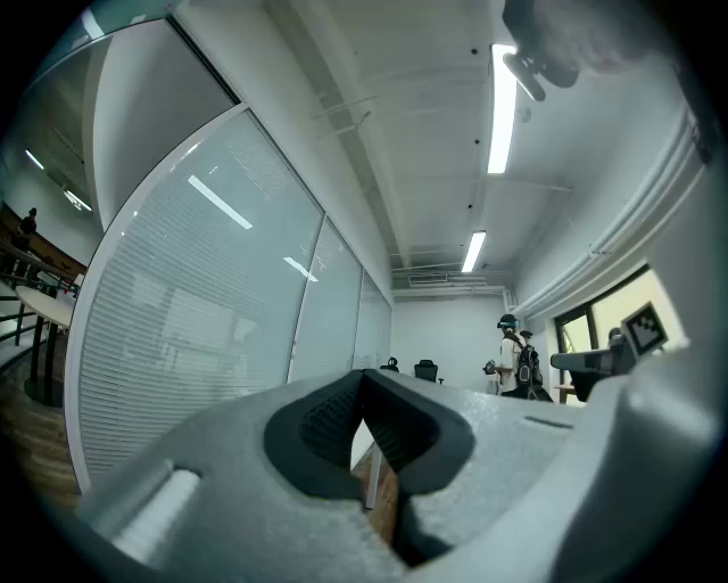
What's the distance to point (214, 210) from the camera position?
about 62 cm
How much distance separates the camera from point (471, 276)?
about 369 cm
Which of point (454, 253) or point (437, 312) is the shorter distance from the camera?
point (454, 253)
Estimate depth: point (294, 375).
about 109 cm
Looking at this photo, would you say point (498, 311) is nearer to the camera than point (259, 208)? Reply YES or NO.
NO
